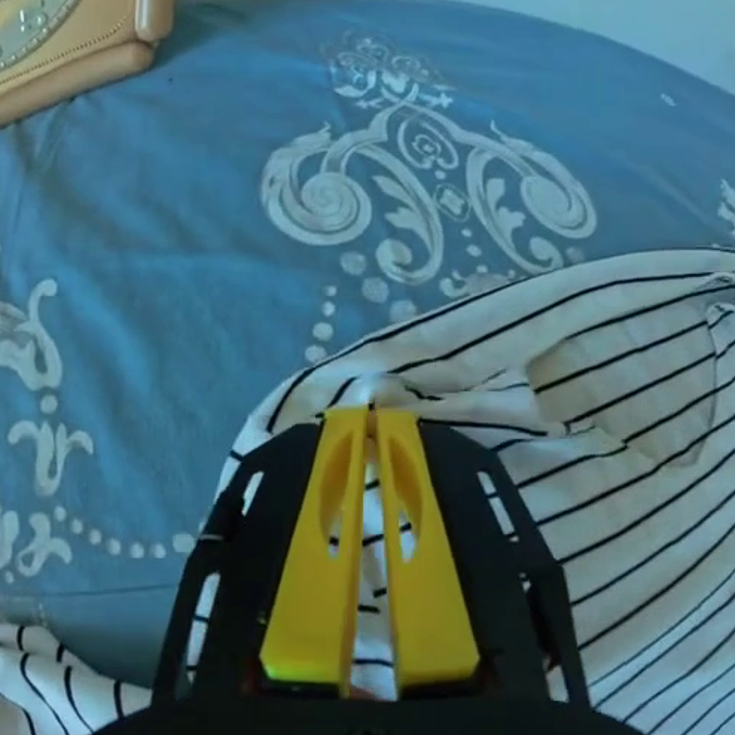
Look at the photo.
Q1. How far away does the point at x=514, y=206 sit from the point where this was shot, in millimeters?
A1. 379 millimeters

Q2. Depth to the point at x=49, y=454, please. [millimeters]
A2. 245 millimeters

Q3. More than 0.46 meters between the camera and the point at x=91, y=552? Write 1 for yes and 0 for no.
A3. 0

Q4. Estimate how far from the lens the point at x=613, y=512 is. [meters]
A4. 0.269 meters

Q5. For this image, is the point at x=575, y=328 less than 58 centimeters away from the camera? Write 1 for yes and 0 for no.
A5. 1

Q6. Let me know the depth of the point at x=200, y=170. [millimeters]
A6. 346 millimeters

